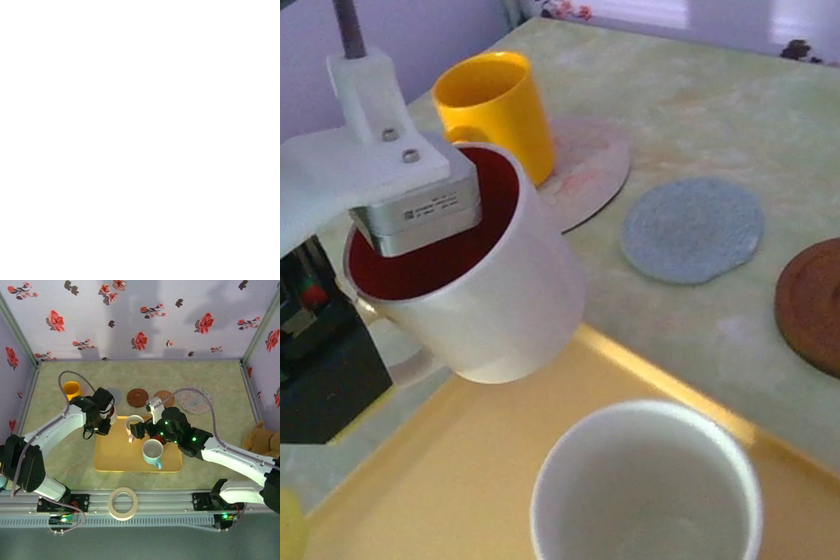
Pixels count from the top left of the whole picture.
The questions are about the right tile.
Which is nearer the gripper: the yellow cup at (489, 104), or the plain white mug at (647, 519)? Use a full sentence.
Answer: The fingertips lie closer to one of the yellow cup at (489, 104) and the plain white mug at (647, 519): the plain white mug.
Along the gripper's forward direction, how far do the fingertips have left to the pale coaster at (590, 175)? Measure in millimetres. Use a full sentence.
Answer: In the gripper's forward direction, the gap from the tips to the pale coaster at (590, 175) measures 412 mm.
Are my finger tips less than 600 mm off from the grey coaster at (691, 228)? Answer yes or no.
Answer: yes
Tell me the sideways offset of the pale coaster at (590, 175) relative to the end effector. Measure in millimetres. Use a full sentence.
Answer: To line the gripper up with the pale coaster at (590, 175), it needs to move 18 mm to the right.
